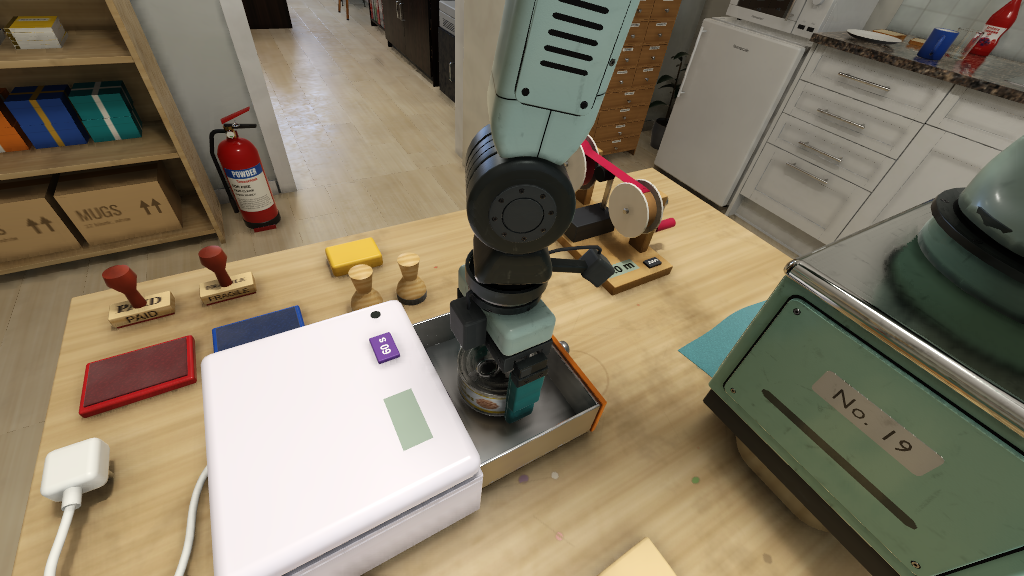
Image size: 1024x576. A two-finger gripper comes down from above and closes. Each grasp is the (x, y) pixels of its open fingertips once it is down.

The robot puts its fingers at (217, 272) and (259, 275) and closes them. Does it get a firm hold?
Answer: No

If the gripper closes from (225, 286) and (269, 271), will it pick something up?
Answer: No

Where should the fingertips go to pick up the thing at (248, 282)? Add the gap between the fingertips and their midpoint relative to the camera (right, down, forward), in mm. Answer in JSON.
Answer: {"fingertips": [[197, 275], [242, 267]], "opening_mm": 48, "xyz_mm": [-361, -20, 517]}

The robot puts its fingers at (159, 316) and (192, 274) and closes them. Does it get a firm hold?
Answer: No

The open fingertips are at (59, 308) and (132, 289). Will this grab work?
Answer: No

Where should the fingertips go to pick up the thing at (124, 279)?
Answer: [[100, 308], [155, 274]]

